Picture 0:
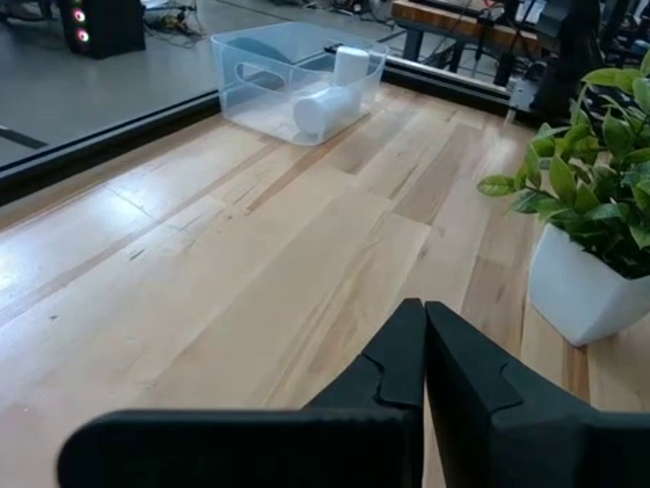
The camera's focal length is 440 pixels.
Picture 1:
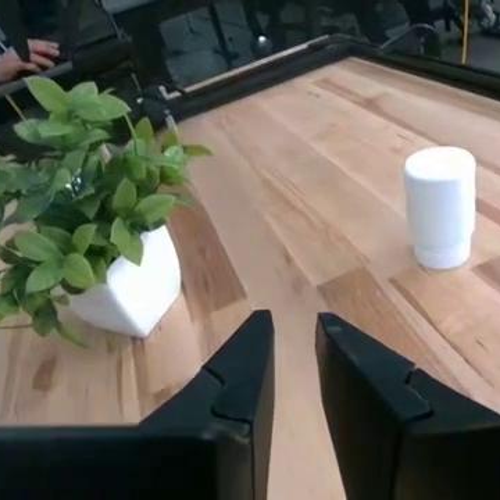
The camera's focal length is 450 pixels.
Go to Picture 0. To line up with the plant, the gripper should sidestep right.
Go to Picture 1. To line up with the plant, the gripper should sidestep left.
